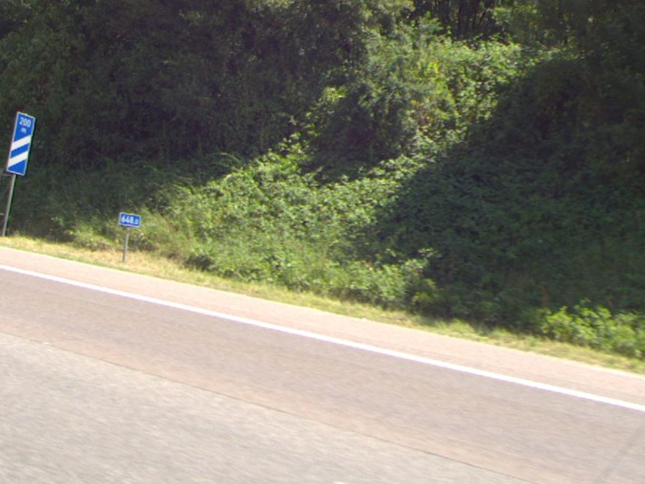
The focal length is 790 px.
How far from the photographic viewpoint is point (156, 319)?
10.0 m

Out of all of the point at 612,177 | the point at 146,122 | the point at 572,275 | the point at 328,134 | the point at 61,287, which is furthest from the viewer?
the point at 146,122

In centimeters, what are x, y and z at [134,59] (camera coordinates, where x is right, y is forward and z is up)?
(-551, 2286, 517)

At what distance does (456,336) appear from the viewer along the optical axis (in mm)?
12603

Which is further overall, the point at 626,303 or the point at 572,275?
the point at 572,275

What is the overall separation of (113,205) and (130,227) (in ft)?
12.8

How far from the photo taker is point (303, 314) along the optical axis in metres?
12.8

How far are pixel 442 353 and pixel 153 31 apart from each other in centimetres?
1741

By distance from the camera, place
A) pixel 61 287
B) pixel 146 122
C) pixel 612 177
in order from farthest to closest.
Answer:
pixel 146 122 > pixel 612 177 > pixel 61 287

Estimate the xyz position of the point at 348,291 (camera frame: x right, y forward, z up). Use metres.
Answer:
(0.49, 15.73, -0.92)

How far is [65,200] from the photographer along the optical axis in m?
22.3

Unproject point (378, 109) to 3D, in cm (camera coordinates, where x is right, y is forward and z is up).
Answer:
(139, 2018, 326)

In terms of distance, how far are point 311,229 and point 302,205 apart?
55.4 inches

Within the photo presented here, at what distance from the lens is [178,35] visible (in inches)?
949

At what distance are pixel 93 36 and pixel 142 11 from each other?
12.2 feet

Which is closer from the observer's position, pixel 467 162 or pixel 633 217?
pixel 633 217

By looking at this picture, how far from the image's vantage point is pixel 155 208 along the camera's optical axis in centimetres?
2108

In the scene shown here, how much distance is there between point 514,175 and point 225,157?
822 centimetres

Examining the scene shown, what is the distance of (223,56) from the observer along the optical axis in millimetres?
21873

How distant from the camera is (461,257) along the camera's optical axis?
16374 millimetres

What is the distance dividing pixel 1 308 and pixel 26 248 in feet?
29.5

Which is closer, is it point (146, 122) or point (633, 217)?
point (633, 217)

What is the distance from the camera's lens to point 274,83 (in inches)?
896
